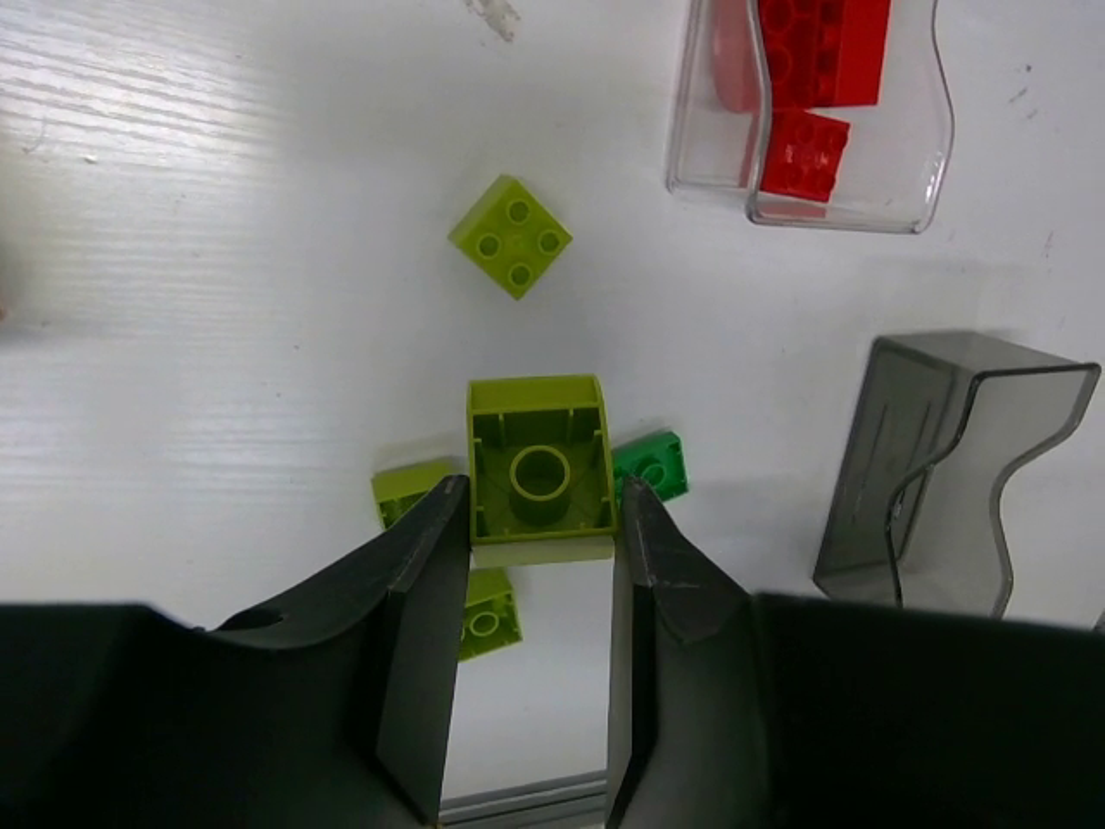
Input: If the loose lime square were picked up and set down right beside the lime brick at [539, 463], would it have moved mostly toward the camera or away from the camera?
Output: Toward the camera.
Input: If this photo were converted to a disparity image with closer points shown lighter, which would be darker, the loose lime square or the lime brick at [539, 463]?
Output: The loose lime square.
